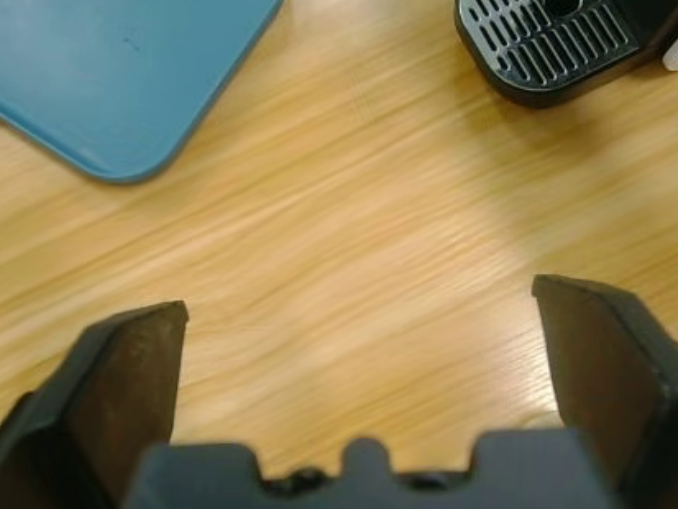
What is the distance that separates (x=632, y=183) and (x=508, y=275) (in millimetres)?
85

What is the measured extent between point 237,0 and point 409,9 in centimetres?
9.7

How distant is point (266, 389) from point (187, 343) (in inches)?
1.92

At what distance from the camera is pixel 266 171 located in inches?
11.04

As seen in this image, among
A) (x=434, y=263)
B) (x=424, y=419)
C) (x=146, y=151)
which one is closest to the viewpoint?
(x=424, y=419)

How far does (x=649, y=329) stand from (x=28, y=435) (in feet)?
0.33

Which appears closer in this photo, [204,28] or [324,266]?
[324,266]

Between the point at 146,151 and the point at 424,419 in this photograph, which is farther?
the point at 146,151

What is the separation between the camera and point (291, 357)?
0.25m

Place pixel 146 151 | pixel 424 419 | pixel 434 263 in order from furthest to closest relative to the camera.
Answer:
pixel 146 151
pixel 434 263
pixel 424 419

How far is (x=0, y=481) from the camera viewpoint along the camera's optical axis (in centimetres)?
6.4

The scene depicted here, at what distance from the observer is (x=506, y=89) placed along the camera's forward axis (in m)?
0.27

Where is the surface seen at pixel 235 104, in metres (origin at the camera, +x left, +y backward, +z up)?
(0.057, -0.292, 0.082)

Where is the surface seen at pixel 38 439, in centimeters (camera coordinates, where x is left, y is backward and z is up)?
(4.5, -7.1, -2.7)

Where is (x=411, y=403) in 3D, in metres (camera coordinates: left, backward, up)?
(-0.038, -0.243, -0.077)

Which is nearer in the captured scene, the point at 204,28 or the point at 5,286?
the point at 5,286

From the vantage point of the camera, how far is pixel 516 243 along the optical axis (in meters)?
0.26

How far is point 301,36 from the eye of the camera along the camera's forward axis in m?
0.30

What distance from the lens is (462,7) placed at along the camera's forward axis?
0.27 metres

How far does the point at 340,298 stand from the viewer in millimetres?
260

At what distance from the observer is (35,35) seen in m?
0.31

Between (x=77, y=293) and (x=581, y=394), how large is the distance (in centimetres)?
25.8

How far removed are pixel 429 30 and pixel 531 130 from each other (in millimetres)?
81
